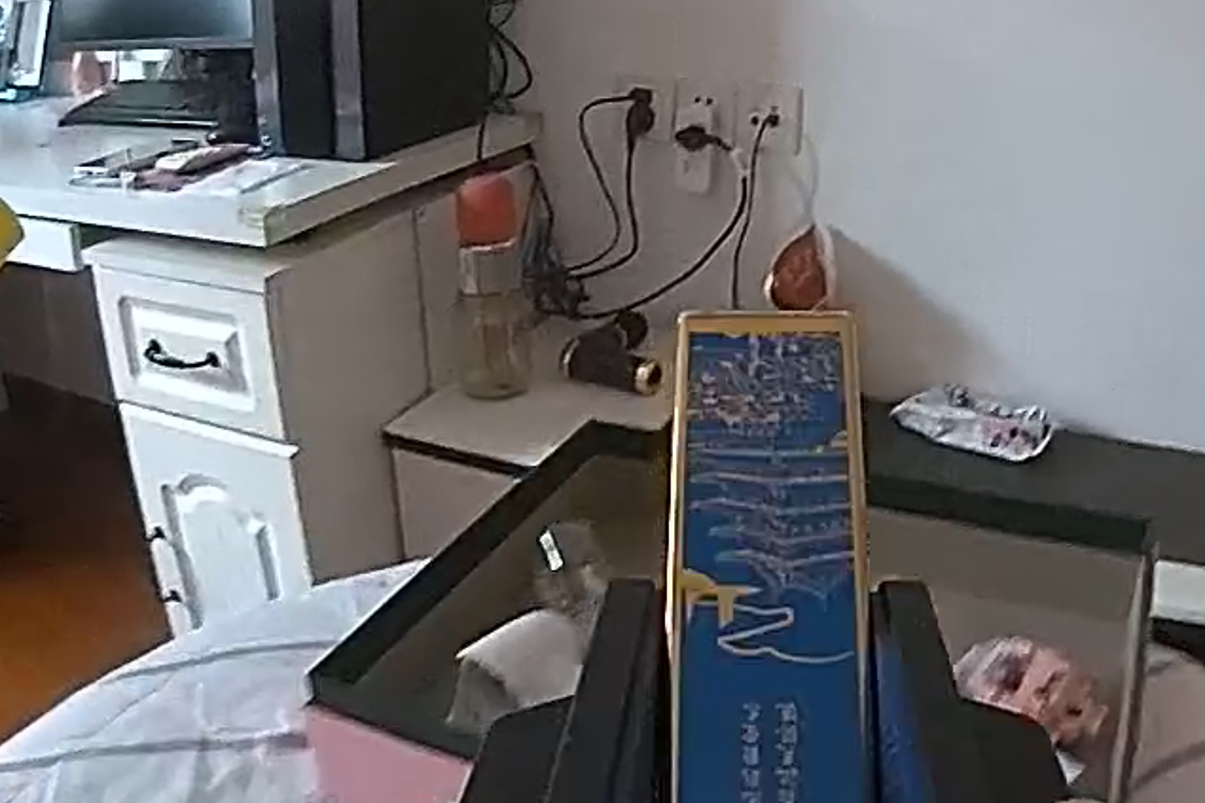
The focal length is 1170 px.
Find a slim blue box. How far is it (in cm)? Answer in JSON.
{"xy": [772, 695], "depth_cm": 9.5}
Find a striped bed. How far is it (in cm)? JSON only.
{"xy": [57, 792], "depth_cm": 36.7}
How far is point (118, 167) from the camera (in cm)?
125.6
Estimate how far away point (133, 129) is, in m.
1.521
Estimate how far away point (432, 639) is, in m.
0.441
